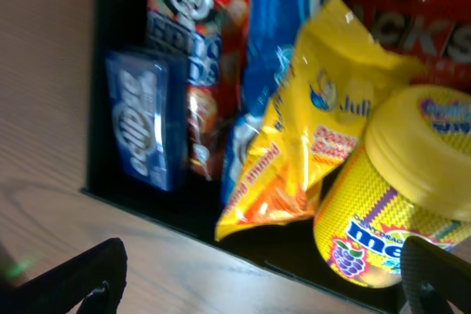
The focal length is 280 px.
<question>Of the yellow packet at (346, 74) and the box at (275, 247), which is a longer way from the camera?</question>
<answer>Probably the box.</answer>
